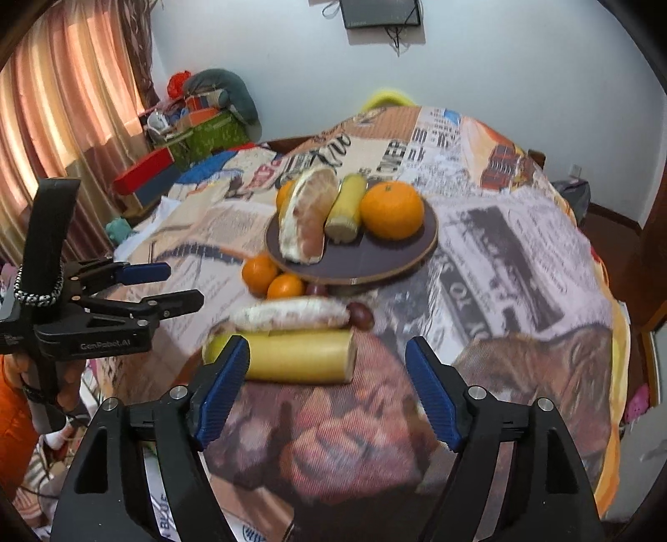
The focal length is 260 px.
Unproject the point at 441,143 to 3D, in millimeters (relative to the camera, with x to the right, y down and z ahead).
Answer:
(258, -297, 481)

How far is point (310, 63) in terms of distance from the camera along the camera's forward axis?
1.14 m

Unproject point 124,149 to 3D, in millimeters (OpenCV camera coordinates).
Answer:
(-1364, -858, 1186)

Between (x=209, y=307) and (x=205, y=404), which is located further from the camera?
(x=209, y=307)

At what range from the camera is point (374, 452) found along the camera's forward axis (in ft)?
0.43

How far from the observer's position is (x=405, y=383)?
0.16 meters

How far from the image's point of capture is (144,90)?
122.1 centimetres

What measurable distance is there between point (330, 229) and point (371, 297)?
0.09m

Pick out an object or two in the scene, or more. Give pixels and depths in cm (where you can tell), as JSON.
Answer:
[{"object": "dark round plate", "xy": [375, 254], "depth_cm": 25.9}, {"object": "curtain", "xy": [54, 104]}, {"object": "pomelo wedge", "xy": [309, 217], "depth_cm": 25.6}]

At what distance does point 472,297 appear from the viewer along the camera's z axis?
0.20 m

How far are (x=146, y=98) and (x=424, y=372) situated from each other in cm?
233.8

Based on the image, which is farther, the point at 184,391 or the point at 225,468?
the point at 225,468

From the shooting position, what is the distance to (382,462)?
4.91 inches

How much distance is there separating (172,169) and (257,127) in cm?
85.8

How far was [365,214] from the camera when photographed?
0.840 feet

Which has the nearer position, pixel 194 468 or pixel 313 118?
pixel 194 468

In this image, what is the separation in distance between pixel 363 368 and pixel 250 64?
184.7cm

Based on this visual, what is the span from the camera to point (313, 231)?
0.854ft
